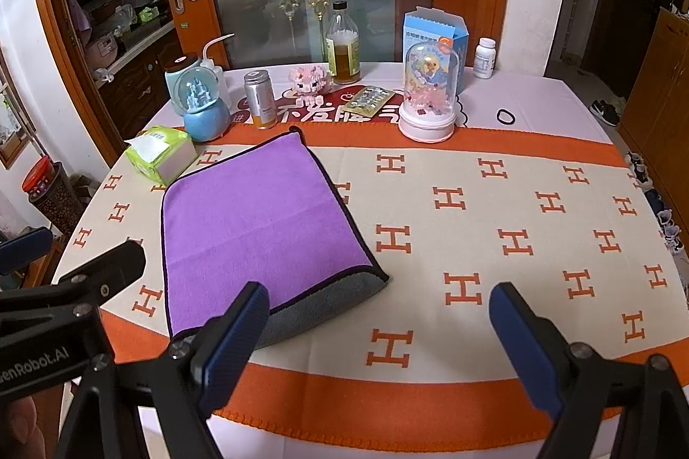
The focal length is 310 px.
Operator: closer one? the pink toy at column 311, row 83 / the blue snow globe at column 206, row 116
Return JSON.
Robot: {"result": "blue snow globe"}
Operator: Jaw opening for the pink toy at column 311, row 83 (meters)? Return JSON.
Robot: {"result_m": 0.077}
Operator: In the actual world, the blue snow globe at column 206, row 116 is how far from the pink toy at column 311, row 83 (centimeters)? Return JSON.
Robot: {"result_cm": 22.7}
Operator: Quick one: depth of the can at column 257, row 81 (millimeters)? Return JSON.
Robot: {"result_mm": 522}
